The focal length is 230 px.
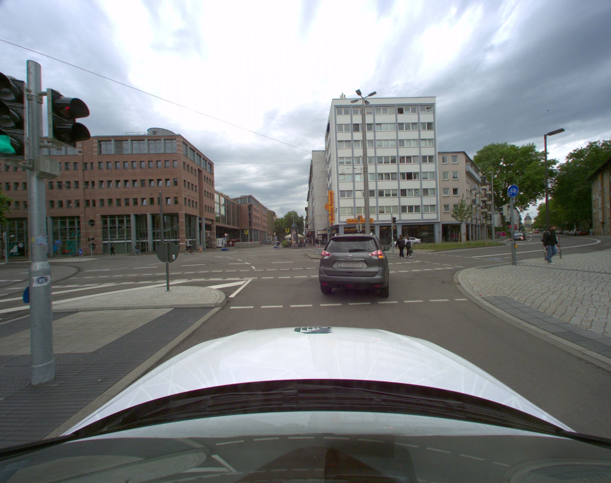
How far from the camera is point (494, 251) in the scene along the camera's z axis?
19334 mm

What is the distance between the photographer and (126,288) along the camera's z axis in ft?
25.8

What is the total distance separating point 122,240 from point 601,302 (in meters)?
52.1

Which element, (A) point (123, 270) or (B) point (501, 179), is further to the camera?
(B) point (501, 179)

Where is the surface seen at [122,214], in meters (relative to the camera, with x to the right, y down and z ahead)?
(-32.10, -4.32, 39.12)

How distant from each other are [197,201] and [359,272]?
1858 inches

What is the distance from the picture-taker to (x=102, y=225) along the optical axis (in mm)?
39753

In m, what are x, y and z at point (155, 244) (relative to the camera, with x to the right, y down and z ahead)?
(-26.33, 0.76, 38.92)

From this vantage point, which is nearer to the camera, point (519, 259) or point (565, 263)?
point (565, 263)

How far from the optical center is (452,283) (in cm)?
780

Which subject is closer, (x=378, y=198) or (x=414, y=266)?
(x=414, y=266)

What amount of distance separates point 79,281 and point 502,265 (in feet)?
66.5

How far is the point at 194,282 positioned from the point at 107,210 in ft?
142

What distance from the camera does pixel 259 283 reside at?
822cm

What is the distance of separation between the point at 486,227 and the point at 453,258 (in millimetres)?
56122

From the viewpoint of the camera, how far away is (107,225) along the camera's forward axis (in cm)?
3948

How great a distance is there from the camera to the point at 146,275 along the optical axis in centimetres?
1109

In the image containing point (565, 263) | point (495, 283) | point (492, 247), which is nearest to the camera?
point (495, 283)

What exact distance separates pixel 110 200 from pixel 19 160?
1924 inches

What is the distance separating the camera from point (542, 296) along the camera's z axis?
18.2 feet

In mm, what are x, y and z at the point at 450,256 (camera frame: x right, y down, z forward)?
(10202, 1164, 16543)

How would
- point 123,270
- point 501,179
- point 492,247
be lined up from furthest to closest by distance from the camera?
point 501,179 > point 492,247 > point 123,270

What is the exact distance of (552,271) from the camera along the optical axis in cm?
878
